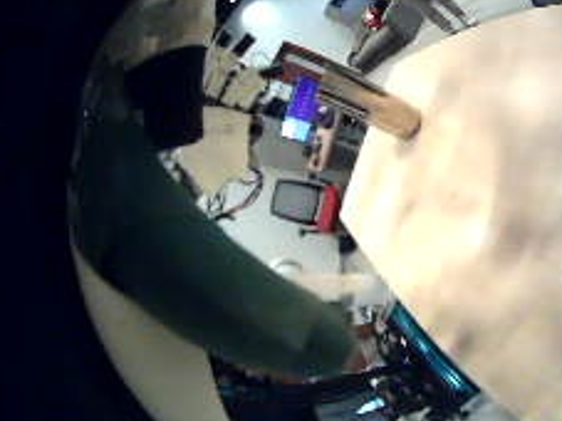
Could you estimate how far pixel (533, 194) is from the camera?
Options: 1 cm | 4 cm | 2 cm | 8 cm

8 cm

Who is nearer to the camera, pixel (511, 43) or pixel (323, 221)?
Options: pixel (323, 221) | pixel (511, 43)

pixel (511, 43)

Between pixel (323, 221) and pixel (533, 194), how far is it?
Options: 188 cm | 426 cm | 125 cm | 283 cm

188 cm

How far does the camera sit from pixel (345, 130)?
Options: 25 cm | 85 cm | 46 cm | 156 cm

156 cm

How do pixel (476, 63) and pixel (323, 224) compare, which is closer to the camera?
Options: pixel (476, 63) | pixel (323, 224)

pixel (476, 63)

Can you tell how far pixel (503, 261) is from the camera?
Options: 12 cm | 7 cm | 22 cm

12 cm

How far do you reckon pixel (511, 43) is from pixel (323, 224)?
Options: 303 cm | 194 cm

194 cm

